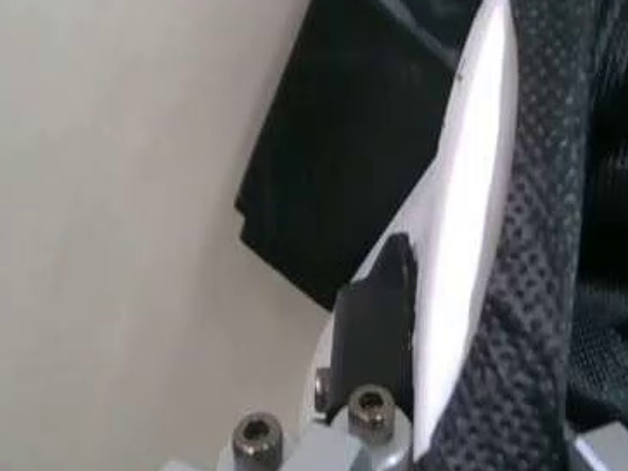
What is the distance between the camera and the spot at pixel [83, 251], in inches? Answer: Roughly 16.9 inches
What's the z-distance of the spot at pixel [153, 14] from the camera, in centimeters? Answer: Roughly 36.0 centimeters
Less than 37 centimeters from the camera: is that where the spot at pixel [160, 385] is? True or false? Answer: False
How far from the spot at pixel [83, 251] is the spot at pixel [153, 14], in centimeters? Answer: Roughly 14.8 centimeters
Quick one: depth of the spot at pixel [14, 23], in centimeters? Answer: Roughly 35.3 centimeters
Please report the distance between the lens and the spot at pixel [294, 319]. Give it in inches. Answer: Roughly 19.2 inches
